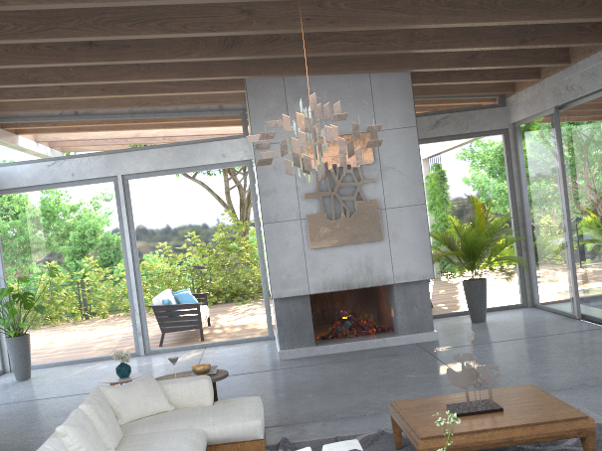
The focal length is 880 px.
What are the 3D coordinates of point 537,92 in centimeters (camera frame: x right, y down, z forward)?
(312, -175, 1182)

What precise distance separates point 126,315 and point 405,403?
25.1ft

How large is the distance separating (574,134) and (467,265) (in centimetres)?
217

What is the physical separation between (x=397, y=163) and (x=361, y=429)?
4.80 m

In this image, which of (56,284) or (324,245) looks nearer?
(324,245)

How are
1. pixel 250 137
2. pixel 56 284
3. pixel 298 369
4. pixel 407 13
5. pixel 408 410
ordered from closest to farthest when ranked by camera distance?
pixel 250 137 → pixel 408 410 → pixel 407 13 → pixel 298 369 → pixel 56 284

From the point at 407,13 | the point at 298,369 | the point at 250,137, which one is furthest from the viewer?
the point at 298,369

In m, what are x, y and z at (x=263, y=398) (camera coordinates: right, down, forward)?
(-0.37, 1.71, 8.60)

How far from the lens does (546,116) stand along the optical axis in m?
11.7

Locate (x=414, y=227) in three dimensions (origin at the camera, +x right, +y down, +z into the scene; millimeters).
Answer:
(1408, 34, 11019)

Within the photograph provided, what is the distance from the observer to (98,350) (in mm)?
12933

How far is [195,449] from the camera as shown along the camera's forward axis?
574 cm

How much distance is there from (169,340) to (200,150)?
2.84 meters

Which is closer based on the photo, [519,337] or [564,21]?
[564,21]

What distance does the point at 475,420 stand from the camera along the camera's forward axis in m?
5.37

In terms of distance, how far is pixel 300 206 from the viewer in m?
10.9

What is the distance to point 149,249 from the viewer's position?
42.6 feet

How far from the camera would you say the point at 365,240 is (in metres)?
10.9

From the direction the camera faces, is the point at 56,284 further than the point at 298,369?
Yes

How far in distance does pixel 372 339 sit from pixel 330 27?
4.46 metres

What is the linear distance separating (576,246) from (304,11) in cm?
538

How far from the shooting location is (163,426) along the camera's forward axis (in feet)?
21.2

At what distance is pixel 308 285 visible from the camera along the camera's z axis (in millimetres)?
10951
